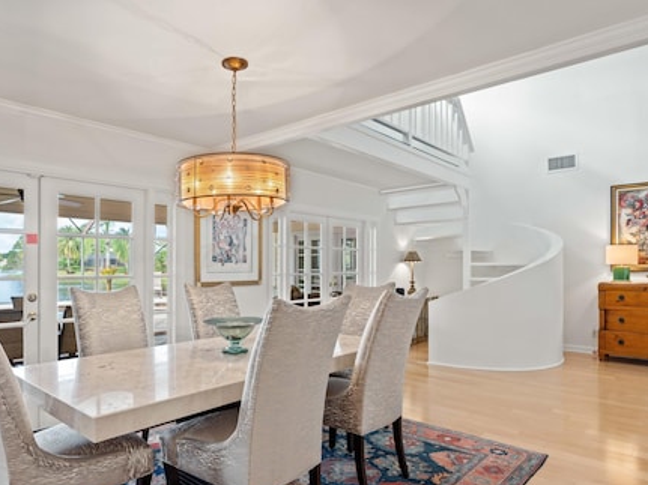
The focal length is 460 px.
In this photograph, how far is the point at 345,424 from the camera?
90.0 inches

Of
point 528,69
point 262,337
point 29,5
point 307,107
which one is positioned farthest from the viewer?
point 307,107

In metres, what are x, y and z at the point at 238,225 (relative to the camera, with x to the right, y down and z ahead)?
(-0.86, -0.16, 4.50)

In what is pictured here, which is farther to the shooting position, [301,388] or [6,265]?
[6,265]

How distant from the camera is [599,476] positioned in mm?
2602

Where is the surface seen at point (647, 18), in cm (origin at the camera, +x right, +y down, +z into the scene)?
(140, -98, 228)

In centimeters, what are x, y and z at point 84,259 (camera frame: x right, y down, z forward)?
(-180, 12, 329)

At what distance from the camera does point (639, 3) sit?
2168 millimetres

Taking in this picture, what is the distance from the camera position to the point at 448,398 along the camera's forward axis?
13.2ft

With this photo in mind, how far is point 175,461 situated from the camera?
1794mm

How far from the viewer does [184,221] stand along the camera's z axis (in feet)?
13.1

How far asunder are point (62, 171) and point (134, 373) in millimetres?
1904

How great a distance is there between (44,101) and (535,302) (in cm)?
496

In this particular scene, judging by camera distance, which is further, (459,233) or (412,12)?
(459,233)

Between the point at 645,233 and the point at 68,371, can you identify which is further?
the point at 645,233

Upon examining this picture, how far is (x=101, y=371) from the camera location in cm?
197

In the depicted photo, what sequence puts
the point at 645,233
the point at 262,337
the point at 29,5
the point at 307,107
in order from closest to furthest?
1. the point at 262,337
2. the point at 29,5
3. the point at 307,107
4. the point at 645,233

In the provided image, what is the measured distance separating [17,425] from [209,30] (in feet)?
5.90

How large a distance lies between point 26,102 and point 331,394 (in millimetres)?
2662

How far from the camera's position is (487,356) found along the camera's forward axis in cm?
514

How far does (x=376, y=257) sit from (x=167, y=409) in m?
5.02

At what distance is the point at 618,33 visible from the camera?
2.37 metres

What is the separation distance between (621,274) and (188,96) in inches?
211
